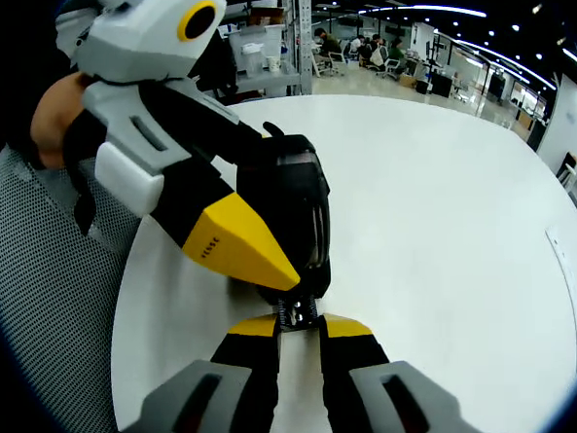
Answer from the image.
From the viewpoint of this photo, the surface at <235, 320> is 124 millimeters away.
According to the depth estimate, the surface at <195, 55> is 98 millimeters from the camera.
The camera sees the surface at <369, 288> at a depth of 134 millimeters.
